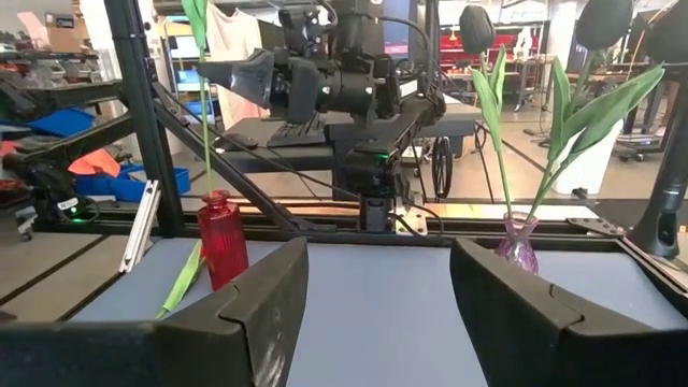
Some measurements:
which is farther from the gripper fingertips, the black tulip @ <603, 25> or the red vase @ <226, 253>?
The red vase
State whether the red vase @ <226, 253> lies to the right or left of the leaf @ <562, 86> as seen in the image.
Left
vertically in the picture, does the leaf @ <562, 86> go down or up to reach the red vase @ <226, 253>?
Down
